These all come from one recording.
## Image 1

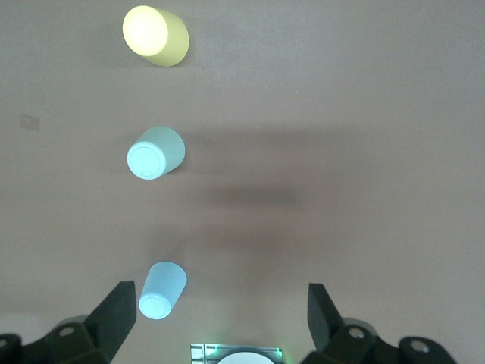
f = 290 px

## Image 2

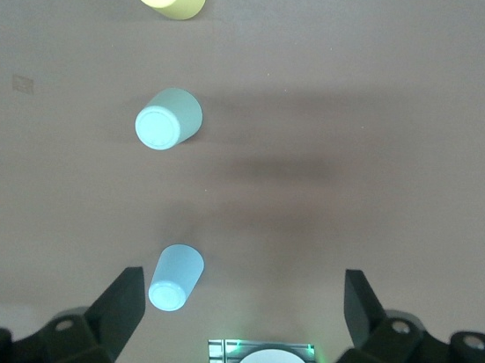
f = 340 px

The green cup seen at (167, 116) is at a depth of 40.8 cm.
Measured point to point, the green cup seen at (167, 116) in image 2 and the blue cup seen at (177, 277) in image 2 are 25.0 cm apart.
